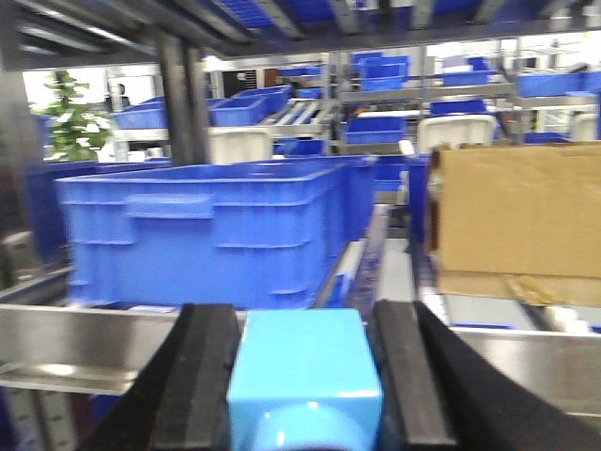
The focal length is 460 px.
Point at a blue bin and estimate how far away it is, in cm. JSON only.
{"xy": [245, 235], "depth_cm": 50.4}
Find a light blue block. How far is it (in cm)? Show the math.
Location: (305, 390)
Edge pixels: (231, 380), (378, 380)
Size in pixels = 378 - 231 = 147 px
Actual size ≈ 2.7 cm
Distance = focal length * actual size / size in pixels = 460 * 2.7 / 147 = 8.4 cm
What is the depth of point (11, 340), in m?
0.548
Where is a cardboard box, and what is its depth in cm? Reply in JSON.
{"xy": [516, 211], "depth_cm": 53.8}
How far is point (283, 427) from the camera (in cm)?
8.1
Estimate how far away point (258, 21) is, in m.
1.052
